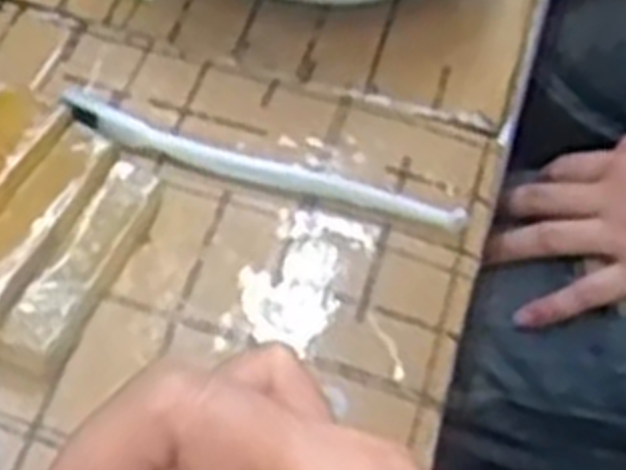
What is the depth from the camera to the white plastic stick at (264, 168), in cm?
59.2
